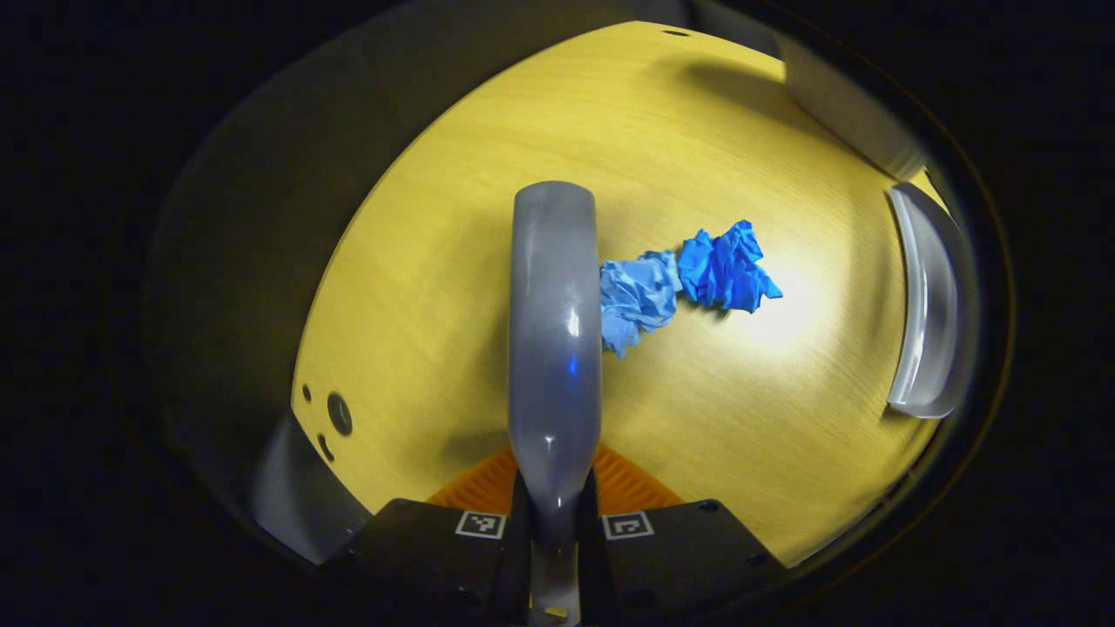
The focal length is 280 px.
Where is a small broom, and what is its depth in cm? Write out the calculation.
Location: (554, 332)
Edges: (509, 404), (600, 404)
Span in pixels = 600 - 509 = 91 px
Physical span ≈ 3.6 cm
Distance from the camera = focal length · physical span / span in pixels = 280 · 3.6 / 91 = 11.1 cm
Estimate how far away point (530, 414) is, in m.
0.098
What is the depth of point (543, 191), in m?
0.115
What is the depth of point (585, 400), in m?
0.102
